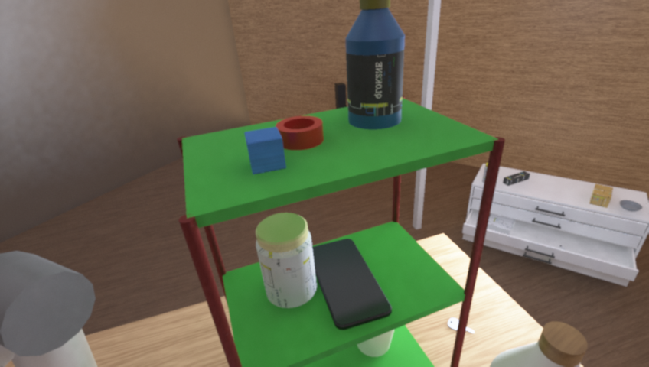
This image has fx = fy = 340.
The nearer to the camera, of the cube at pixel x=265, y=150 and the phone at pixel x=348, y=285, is the cube.
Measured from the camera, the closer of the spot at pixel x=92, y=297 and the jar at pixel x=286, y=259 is the spot at pixel x=92, y=297.
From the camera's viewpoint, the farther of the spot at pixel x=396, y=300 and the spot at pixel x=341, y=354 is the spot at pixel x=341, y=354.
